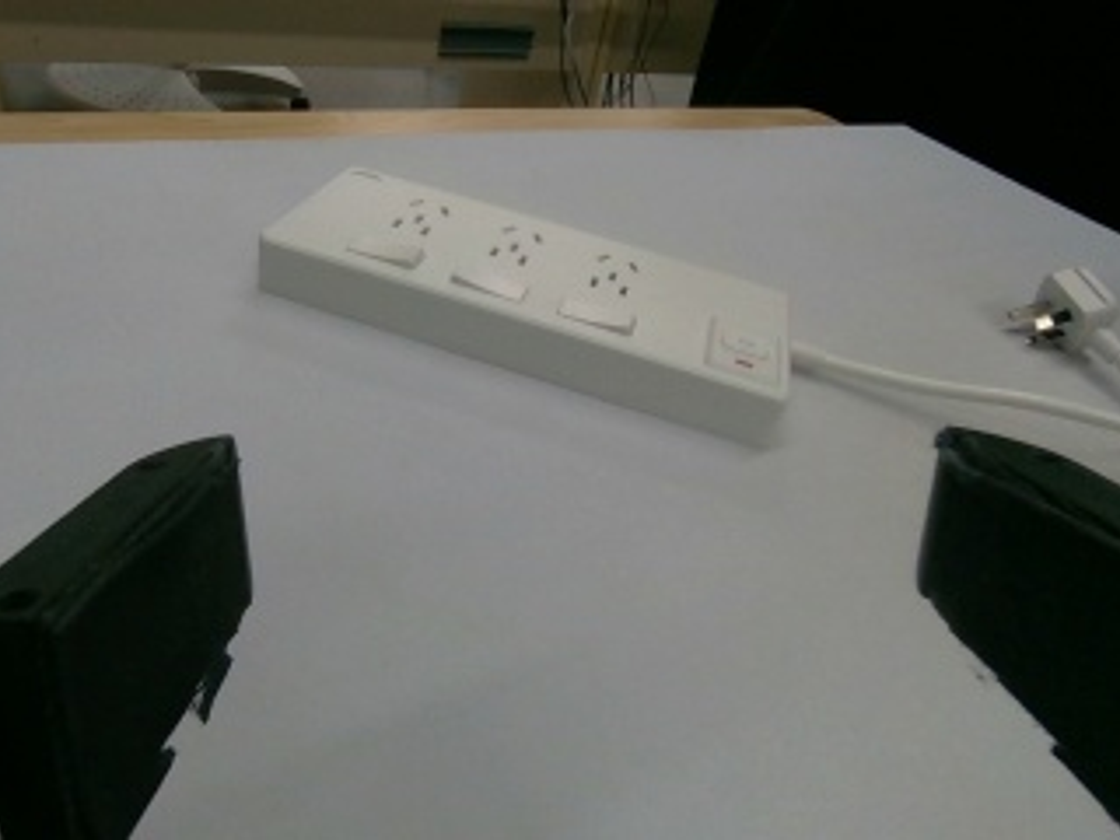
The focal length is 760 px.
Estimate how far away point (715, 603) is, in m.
0.229
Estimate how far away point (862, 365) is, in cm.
32.6
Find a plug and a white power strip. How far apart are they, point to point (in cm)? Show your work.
Plug: at (1072, 309), depth ≈ 37.8 cm
White power strip: at (544, 299), depth ≈ 29.8 cm
Offset in the image plane ≈ 26.9 cm
Depth offset = 37.8 - 29.8 = 8.0 cm
Total distance = √(offset in the image plane² + depth offset²) = √(26.9² + 8.0²) = 28.1 cm
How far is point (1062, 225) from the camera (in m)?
0.547
